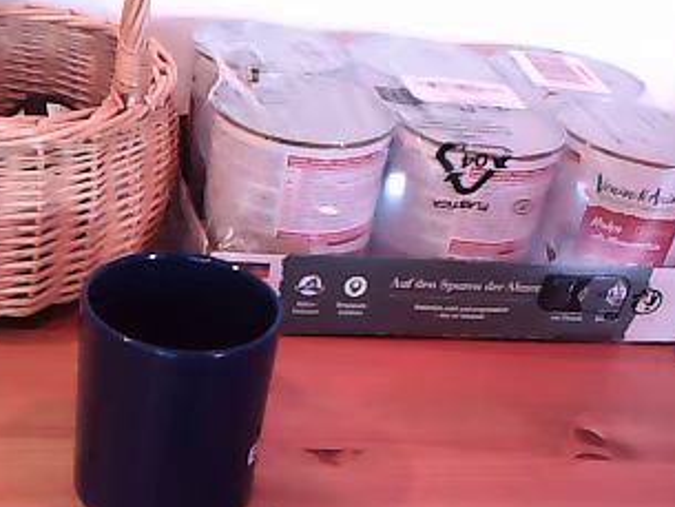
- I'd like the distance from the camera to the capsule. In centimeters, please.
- Capsule not visible
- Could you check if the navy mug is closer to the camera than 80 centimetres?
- Yes
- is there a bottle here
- No
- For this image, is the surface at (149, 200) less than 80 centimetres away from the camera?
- Yes
